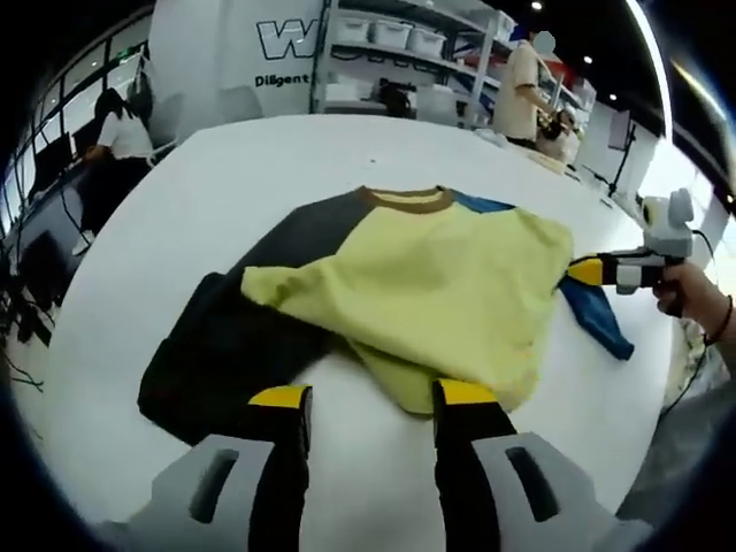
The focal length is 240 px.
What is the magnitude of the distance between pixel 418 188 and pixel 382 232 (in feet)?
0.486

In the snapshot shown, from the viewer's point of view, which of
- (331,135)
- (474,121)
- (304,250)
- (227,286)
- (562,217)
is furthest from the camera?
(474,121)

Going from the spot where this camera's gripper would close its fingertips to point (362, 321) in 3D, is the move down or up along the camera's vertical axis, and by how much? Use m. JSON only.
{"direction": "up", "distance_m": 0.027}

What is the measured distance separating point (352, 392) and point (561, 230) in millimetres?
287

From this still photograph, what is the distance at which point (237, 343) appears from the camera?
118 mm

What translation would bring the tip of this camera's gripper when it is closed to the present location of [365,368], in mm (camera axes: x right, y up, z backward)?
(-3, -6, -18)

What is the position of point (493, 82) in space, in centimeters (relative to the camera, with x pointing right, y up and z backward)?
(126.7, 203.9, -172.4)

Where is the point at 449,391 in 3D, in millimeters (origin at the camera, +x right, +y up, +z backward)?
(34, -53, -98)

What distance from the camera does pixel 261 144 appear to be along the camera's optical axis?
438 mm

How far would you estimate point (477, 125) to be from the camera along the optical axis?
2080 mm

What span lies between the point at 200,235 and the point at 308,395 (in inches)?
8.31

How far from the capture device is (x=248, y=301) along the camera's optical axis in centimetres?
13.3

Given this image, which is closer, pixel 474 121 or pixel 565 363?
pixel 565 363

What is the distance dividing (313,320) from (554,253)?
0.255 m

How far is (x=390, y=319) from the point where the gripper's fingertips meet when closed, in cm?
3.0

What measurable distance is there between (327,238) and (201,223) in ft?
0.508

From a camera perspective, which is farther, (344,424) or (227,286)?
(227,286)

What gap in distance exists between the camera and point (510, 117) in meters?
1.065

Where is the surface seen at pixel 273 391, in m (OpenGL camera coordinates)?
(-0.046, -0.052, -0.095)

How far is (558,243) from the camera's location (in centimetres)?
21.9

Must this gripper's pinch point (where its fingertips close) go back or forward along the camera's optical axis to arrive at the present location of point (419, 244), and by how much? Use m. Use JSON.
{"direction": "forward", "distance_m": 0.042}

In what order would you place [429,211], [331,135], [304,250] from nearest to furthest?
[304,250]
[429,211]
[331,135]

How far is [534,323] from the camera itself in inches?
5.96

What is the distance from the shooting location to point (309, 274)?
0.454 feet

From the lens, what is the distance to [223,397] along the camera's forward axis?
0.320ft

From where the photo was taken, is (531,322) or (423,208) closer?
(531,322)

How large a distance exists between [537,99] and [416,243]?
1.463 metres
